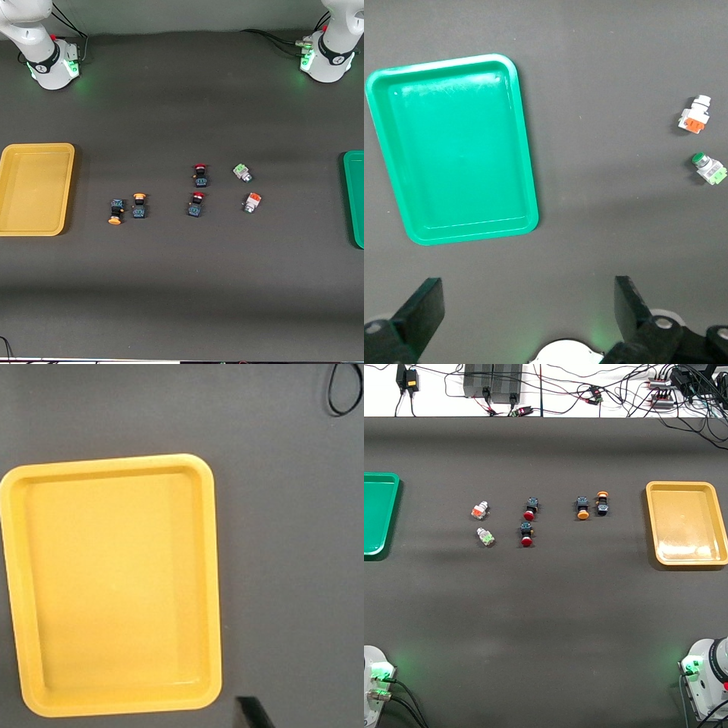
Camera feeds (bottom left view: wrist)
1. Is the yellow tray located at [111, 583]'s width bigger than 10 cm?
yes
